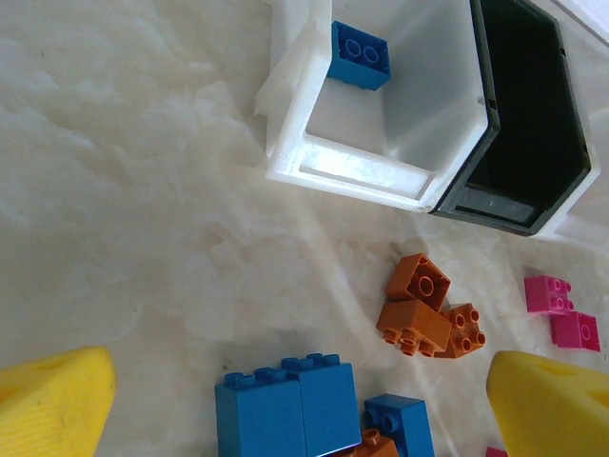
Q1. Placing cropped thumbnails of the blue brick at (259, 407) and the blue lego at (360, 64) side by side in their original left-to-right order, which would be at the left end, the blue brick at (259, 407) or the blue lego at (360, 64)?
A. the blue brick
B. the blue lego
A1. A. the blue brick

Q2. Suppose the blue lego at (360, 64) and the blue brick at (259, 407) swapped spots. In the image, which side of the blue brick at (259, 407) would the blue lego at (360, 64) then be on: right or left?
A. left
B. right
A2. A. left

